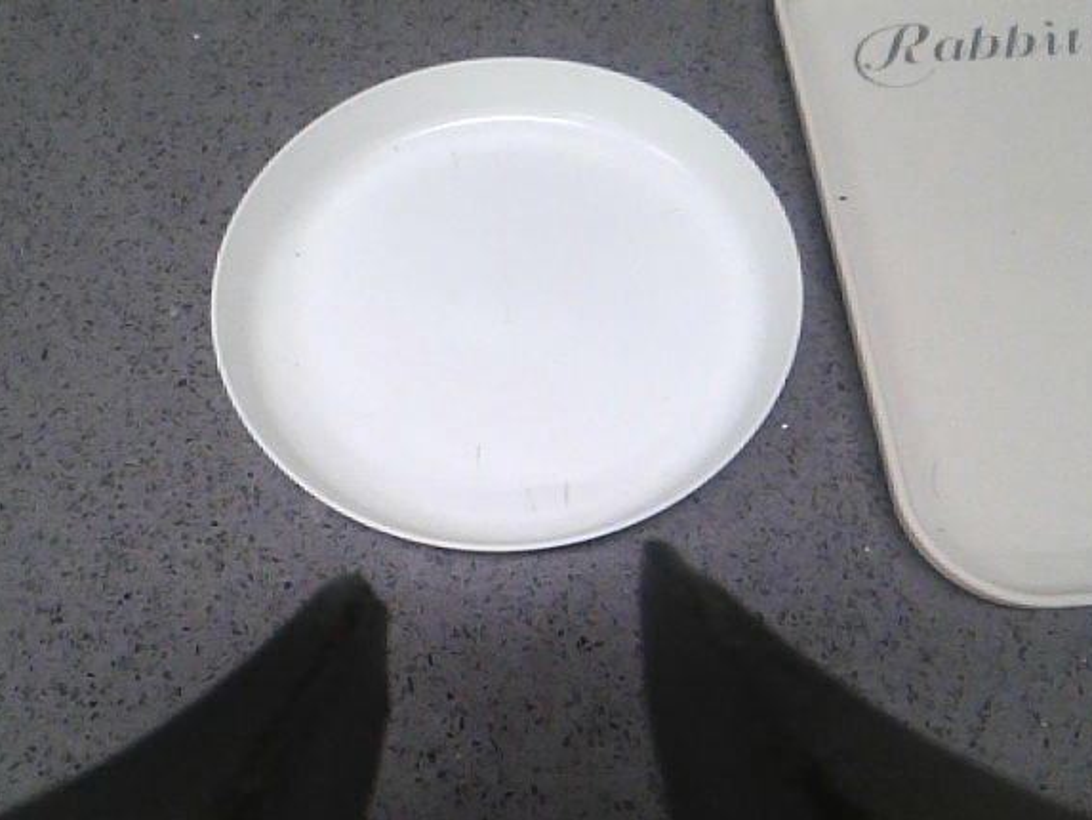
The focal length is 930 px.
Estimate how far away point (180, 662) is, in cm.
26.2
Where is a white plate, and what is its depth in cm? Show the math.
Location: (509, 304)
Edge pixels: (212, 305), (801, 305)
Apparent size = 801 - 212 = 589 px
Physical size ~ 18.2 cm
Distance = focal length * physical size / apparent size = 930 * 18.2 / 589 = 28.7 cm
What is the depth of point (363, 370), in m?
0.30
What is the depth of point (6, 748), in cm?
25.4
